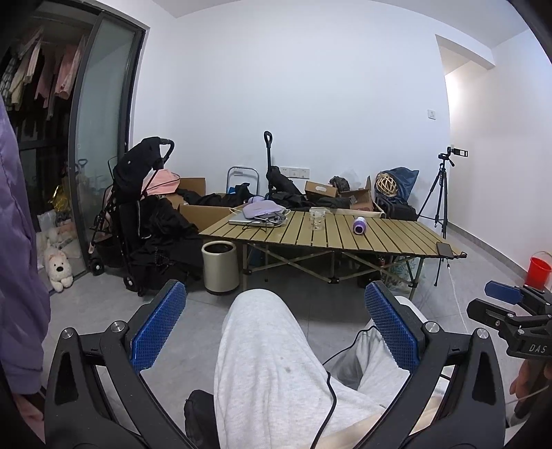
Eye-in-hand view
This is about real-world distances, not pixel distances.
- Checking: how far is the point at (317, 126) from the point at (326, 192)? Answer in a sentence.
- Measured point to point, the point at (317, 126) and the point at (326, 192) are 0.642 metres apart.
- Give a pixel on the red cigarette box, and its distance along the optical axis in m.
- I don't see a red cigarette box.
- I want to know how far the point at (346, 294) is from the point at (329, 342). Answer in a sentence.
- distance from the point at (346, 294) to the point at (329, 342) is roughly 0.428 metres
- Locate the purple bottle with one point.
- (359, 226)
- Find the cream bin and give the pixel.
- (221, 266)
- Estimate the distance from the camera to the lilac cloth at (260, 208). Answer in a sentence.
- The photo places the lilac cloth at (260, 208) at a depth of 1.045 metres.
